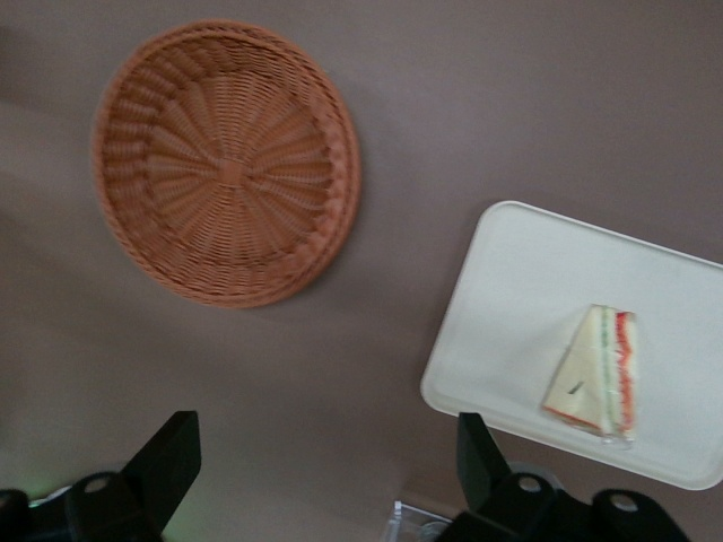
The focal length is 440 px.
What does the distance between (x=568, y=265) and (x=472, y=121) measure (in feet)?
0.638

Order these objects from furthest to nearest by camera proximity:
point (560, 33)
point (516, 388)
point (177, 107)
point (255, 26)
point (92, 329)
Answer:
1. point (92, 329)
2. point (516, 388)
3. point (177, 107)
4. point (560, 33)
5. point (255, 26)

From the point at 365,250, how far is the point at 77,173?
36.4 centimetres

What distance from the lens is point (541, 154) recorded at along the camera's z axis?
1.556 ft

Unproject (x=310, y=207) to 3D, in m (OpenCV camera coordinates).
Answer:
(-0.062, -0.079, 0.498)

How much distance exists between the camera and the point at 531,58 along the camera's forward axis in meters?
0.456

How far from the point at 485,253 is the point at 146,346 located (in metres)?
0.444

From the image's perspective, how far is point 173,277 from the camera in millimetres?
496

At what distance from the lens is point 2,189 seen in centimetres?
54.4

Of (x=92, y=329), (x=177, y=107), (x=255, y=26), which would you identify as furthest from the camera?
(x=92, y=329)

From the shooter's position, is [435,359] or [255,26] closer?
[255,26]

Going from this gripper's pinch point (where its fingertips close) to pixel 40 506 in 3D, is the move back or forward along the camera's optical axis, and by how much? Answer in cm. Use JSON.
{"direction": "back", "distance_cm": 5.9}

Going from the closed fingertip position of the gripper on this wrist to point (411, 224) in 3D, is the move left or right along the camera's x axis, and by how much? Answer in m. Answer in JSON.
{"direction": "right", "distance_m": 0.066}

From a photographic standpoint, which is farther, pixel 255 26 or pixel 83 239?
pixel 83 239

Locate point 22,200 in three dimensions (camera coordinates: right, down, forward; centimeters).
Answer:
(-42.8, -9.6, 54.4)

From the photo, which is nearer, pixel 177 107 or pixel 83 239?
pixel 177 107

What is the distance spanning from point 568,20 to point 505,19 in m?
0.063

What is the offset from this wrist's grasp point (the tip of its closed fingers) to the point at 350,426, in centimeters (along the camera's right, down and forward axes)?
(-0.6, 14.0, 40.1)

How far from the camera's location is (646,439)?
527mm

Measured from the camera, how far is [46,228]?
1.801 feet

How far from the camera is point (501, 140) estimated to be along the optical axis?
18.72 inches

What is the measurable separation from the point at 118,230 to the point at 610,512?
521 mm

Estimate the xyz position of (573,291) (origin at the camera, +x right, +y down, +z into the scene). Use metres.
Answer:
(0.239, 0.017, 0.500)

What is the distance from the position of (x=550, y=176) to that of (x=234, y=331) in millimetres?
416

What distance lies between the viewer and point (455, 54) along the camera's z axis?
1.517ft

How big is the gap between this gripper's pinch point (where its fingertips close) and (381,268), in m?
0.360

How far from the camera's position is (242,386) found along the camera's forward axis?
0.568m
